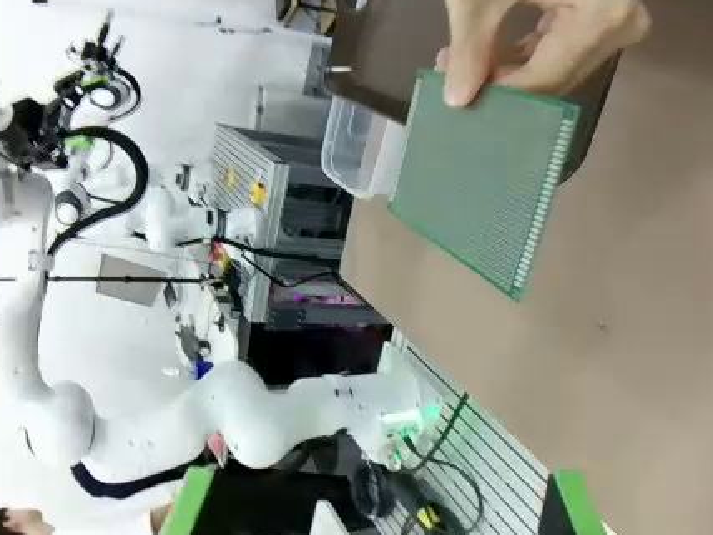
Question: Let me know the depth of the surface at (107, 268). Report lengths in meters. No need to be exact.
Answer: 2.73

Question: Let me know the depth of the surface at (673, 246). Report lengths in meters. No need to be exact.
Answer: 0.52

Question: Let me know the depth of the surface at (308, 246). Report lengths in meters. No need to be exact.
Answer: 2.12

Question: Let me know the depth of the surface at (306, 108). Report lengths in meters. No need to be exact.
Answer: 3.16

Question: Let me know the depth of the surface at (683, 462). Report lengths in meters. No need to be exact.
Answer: 0.49

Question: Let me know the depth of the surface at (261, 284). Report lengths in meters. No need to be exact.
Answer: 2.11

